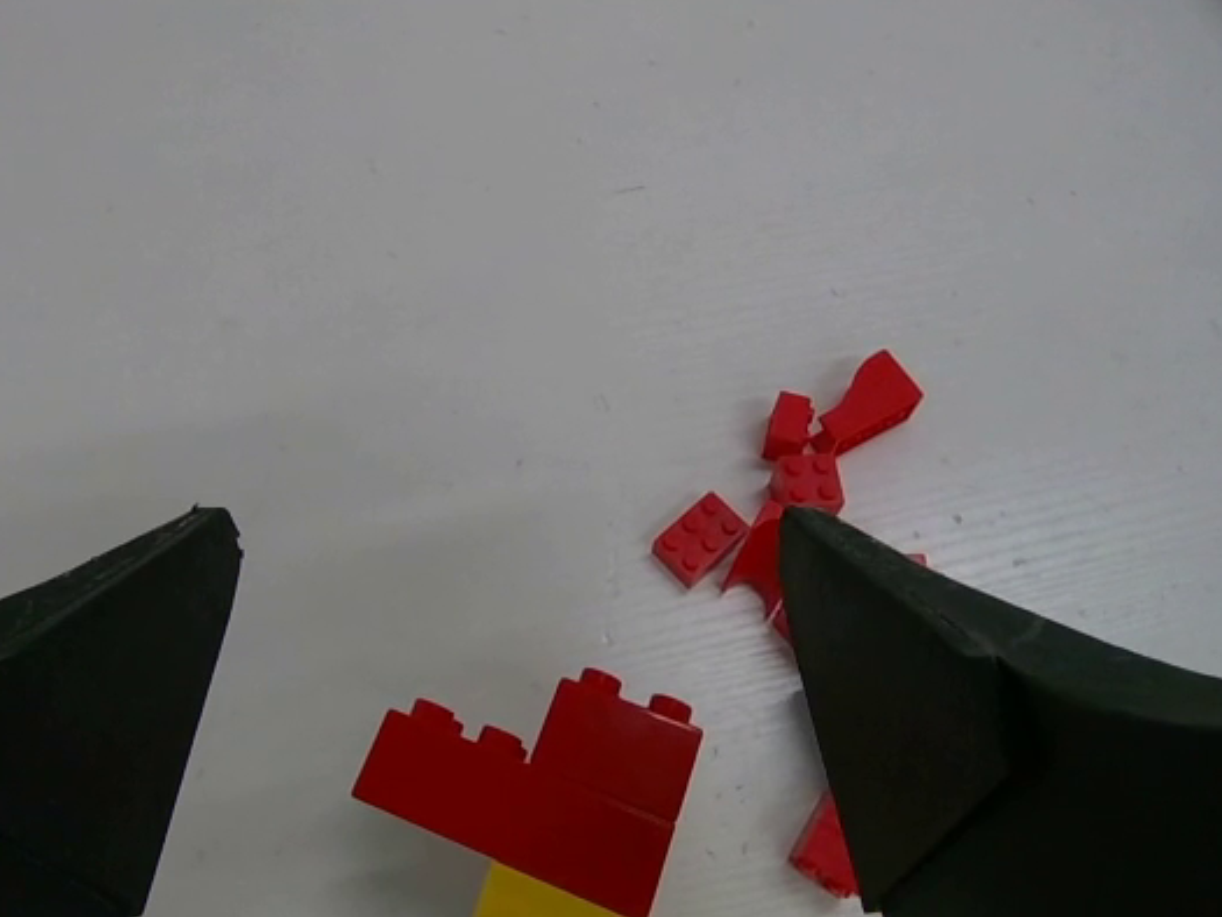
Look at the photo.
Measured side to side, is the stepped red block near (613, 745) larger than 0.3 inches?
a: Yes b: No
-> a
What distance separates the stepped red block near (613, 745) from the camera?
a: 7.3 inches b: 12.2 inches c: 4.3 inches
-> a
